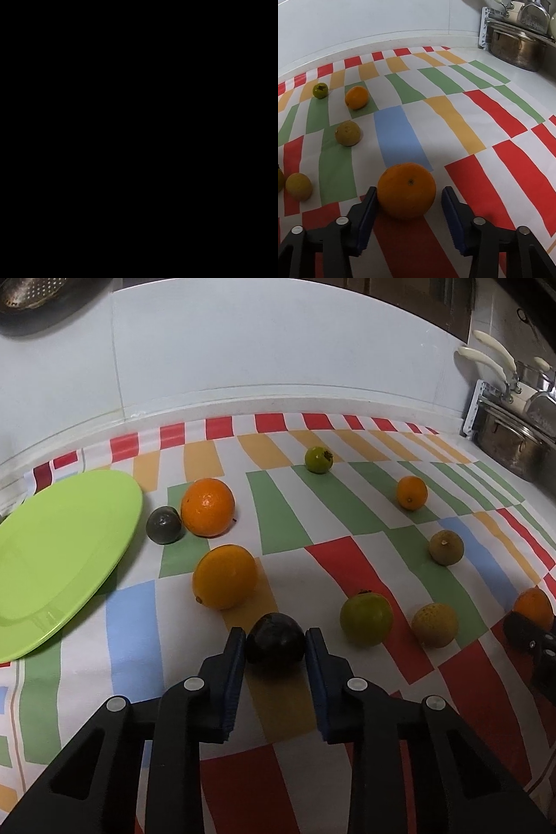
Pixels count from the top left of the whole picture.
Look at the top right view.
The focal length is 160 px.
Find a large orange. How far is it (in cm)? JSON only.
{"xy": [407, 190], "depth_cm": 9.8}
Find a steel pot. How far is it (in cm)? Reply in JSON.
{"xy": [516, 47], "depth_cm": 31.9}
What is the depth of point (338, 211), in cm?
11.8
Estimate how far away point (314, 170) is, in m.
0.145
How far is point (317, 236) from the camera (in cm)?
6.4
